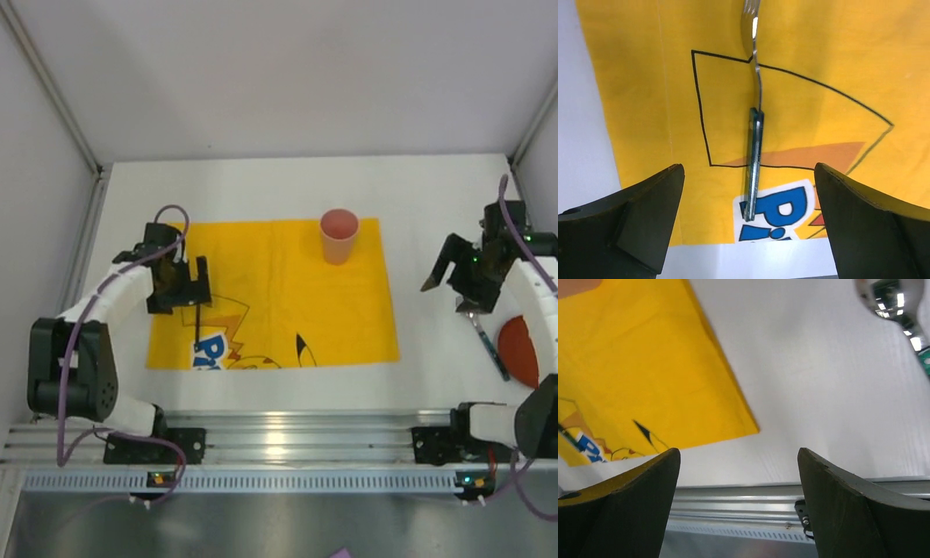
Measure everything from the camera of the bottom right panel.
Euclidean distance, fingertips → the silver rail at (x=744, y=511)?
It's 13.0 in.
